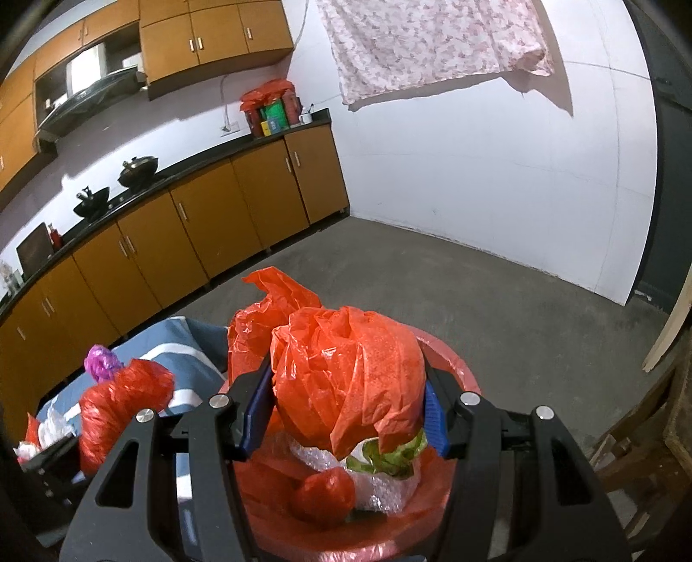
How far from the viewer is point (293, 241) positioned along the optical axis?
1922 millimetres

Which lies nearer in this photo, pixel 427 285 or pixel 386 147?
pixel 427 285

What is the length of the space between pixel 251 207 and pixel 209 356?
1.269 metres

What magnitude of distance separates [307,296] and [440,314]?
0.957 m

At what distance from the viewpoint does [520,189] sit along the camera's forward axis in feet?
3.019

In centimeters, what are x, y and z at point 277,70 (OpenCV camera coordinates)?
(-60.3, -184.0, 172.6)

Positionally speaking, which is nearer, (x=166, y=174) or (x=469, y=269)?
(x=469, y=269)

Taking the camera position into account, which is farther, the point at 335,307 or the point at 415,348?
the point at 335,307

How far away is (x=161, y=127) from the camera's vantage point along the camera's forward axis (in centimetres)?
140.6

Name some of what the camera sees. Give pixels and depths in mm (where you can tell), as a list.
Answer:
- red basin (465, 381)
- crumpled red bag (350, 372): 87 mm

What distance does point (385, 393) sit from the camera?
81mm

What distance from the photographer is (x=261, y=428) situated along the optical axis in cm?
7.7

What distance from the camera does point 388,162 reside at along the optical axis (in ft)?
4.828

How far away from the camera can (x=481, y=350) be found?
2.610 feet

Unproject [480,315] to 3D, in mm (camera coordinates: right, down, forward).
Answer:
(512, 130, 923)

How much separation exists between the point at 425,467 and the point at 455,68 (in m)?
1.297

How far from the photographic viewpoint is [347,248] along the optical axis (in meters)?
1.630

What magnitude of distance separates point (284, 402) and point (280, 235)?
5.869 ft
